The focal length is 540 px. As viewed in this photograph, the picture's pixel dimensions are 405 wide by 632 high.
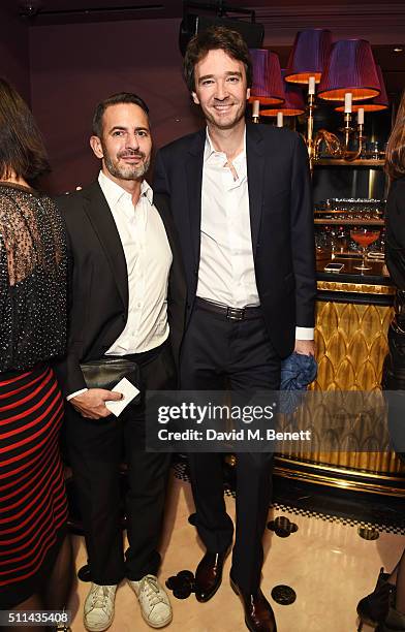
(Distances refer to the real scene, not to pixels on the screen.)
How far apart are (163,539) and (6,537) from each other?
120 centimetres

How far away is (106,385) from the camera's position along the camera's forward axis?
174 cm

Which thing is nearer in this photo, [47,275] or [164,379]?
[47,275]

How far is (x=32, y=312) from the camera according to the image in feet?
4.33

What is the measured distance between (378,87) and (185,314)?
2.12m

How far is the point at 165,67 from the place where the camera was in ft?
20.1

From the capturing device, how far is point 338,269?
262 centimetres

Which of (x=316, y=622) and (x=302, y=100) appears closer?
(x=316, y=622)

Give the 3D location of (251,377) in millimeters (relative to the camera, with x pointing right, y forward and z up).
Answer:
(183, 2025, -230)

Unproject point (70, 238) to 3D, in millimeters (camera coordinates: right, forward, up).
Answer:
(-411, 1690, 243)

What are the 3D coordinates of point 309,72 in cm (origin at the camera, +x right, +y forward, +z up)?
(68, 344, 154)

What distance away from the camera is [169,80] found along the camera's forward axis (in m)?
6.14

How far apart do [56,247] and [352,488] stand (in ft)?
6.53

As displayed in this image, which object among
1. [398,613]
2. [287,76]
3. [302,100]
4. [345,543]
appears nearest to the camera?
[398,613]

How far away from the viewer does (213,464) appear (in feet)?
7.09

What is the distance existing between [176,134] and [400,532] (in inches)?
197

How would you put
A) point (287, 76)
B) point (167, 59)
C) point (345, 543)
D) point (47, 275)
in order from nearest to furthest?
point (47, 275), point (345, 543), point (287, 76), point (167, 59)

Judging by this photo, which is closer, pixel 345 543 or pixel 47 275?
pixel 47 275

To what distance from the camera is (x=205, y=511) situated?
219 centimetres

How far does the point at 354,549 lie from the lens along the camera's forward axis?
2391 mm

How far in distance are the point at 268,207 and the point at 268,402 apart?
2.38ft

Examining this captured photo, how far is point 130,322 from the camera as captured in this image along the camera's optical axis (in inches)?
71.2

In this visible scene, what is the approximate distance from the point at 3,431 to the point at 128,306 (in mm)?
614
